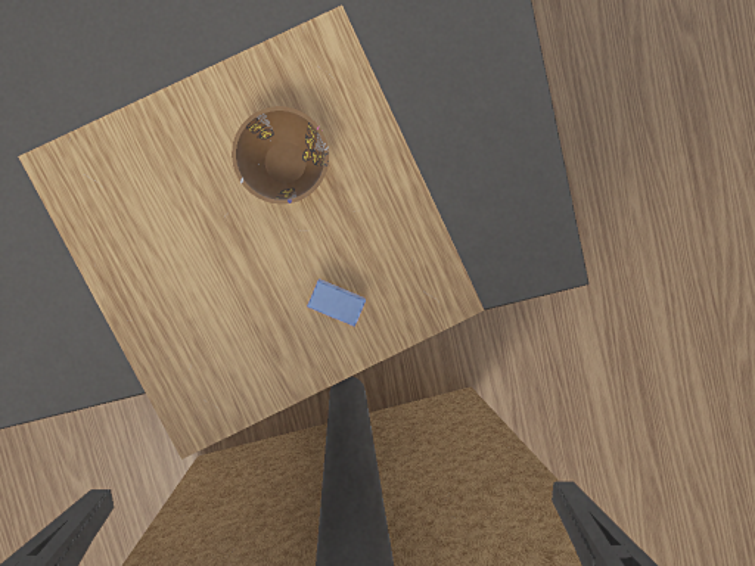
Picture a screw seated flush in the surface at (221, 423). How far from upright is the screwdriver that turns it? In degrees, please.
About 0 deg.
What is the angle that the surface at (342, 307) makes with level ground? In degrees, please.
About 0 deg.
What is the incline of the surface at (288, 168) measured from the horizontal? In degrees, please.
About 0 deg.
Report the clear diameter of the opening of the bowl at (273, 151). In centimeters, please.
About 7.5 centimetres.
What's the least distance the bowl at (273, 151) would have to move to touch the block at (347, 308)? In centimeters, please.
About 7.2 centimetres.
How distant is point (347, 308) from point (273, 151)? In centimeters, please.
About 16.1 centimetres.
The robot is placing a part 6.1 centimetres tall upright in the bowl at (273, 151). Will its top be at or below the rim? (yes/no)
No.
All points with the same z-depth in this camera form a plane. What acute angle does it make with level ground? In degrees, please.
About 5 deg.
